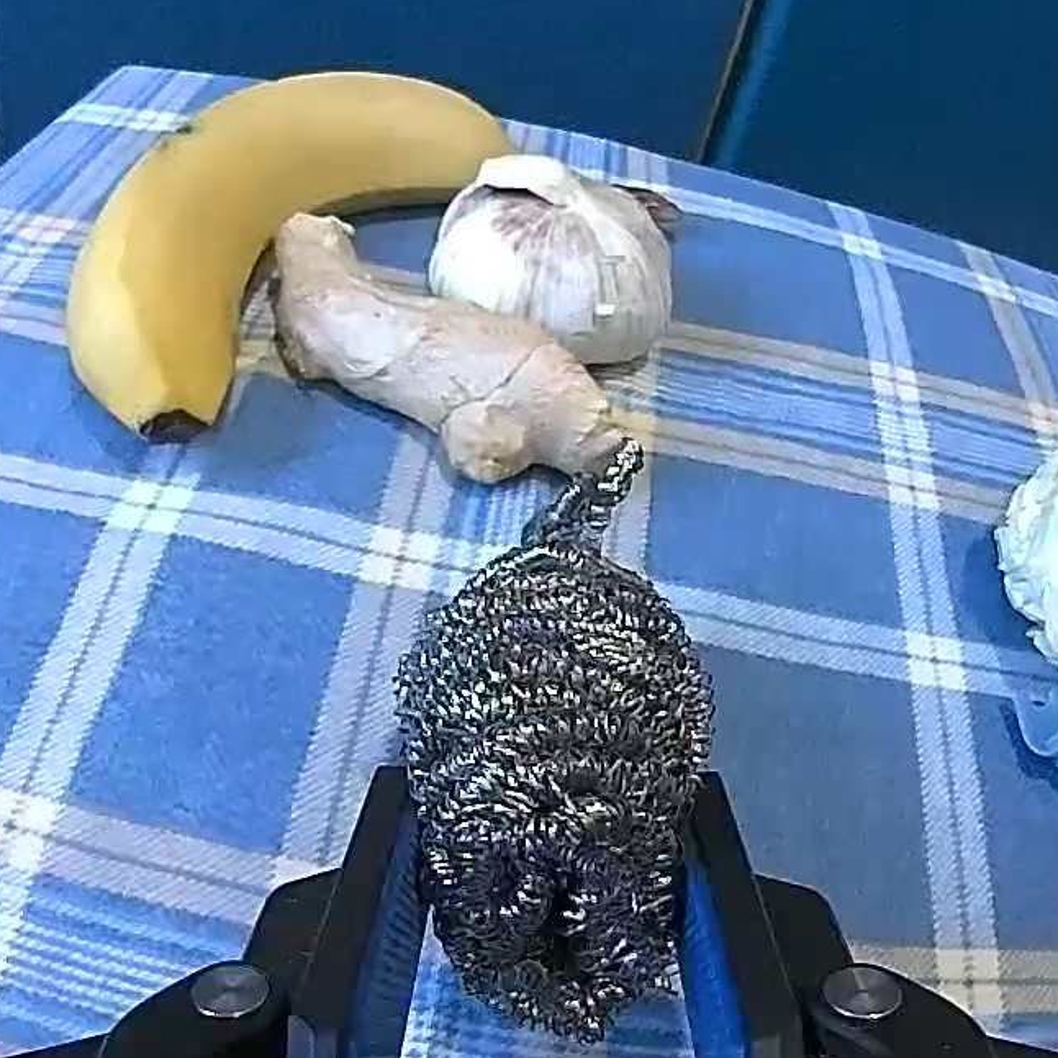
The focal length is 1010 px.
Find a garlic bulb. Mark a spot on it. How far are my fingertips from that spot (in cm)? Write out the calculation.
Where the fingertips would meet: pixel (555, 799), depth: about 13.1 cm
Garlic bulb: pixel (557, 254), depth: about 20.6 cm
Forward = object depth - fingertip depth = 20.6 - 13.1 = 7.5 cm
Right of the fingertips: about 0.0 cm
Down from the fingertips: about -9.3 cm
Straight-line distance = sqrt(forward^2 + right^2 + down^2) = sqrt(7.5^2 + 0.0^2 + (-9.3)^2) = 11.9 cm
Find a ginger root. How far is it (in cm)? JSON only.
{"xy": [418, 361], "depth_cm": 19.3}
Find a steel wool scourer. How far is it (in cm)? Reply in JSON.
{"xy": [557, 713], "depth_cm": 11.0}
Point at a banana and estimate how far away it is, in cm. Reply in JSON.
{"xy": [205, 221], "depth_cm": 19.4}
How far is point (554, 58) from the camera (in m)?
0.460
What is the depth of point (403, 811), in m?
0.109
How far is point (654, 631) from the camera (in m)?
0.121
